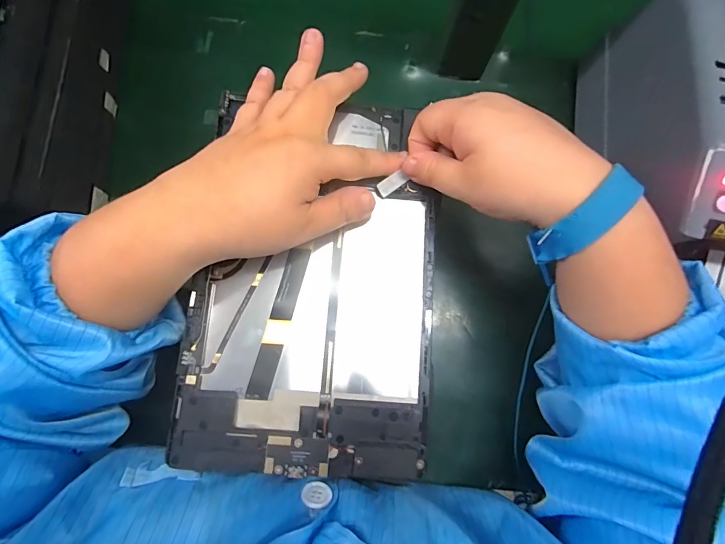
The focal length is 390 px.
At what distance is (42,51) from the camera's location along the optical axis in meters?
0.243

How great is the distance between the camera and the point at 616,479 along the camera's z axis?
23.3cm

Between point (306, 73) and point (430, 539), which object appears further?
point (306, 73)

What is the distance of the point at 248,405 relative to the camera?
0.748 ft

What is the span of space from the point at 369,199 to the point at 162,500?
19.4 cm

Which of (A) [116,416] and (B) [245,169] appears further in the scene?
(A) [116,416]

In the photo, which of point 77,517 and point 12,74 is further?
point 12,74

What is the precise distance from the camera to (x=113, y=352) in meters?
0.195

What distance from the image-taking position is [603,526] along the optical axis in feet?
0.694

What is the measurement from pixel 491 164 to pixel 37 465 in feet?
0.918

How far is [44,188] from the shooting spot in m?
0.253

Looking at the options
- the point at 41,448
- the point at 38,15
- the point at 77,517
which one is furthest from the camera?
the point at 38,15

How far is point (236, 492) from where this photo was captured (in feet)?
0.714

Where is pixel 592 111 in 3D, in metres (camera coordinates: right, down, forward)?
(0.191, -0.134, 0.325)

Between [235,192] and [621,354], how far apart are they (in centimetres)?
21.0

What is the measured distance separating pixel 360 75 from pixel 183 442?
0.246 meters

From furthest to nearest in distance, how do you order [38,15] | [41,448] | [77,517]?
[38,15] → [41,448] → [77,517]

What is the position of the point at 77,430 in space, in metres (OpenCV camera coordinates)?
(-0.168, 0.094, 0.230)

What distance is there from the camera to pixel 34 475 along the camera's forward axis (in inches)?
7.62

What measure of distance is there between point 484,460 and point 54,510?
269 millimetres

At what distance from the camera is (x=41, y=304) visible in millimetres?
189

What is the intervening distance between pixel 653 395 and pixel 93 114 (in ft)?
1.366

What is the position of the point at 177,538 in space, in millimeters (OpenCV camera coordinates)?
(-88, 126, 185)
